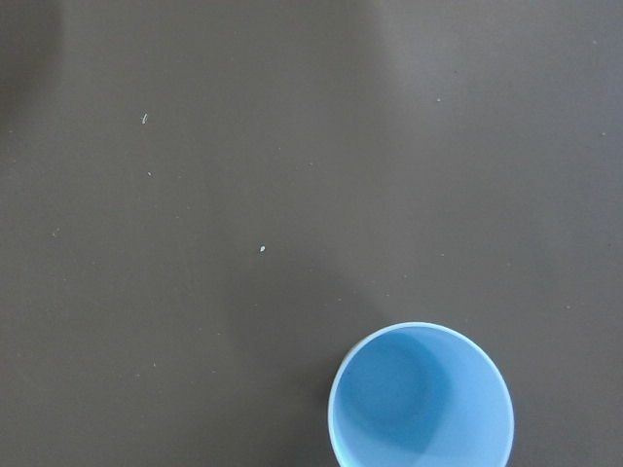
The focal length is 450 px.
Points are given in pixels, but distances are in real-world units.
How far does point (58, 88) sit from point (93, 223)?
95 millimetres

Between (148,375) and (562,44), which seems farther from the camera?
(562,44)

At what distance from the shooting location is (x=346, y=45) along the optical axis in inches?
11.89

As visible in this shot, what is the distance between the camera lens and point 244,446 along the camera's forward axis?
26.3 centimetres

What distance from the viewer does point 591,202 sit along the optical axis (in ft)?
0.942

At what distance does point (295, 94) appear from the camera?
29.6 centimetres

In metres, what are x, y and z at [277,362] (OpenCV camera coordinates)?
(-0.020, 0.075, 0.270)

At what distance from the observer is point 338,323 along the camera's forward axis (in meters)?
0.274

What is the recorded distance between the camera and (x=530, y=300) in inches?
10.92

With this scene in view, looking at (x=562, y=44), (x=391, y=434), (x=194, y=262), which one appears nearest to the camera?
(x=391, y=434)

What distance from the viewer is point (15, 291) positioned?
0.275m

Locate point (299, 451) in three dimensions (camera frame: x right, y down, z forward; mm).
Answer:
(-7, 125, 263)

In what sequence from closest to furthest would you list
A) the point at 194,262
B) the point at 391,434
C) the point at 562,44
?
the point at 391,434
the point at 194,262
the point at 562,44

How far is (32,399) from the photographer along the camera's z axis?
265 millimetres

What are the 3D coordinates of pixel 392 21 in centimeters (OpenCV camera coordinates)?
(5.4, -14.5, 30.5)

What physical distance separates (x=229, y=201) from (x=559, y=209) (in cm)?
20.9

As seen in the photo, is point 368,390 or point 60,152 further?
point 60,152

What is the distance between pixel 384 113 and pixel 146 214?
0.542 feet

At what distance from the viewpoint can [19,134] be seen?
0.290 metres

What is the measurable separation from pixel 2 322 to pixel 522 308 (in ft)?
1.035

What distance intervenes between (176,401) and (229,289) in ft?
0.235

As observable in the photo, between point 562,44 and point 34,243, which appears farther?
point 562,44
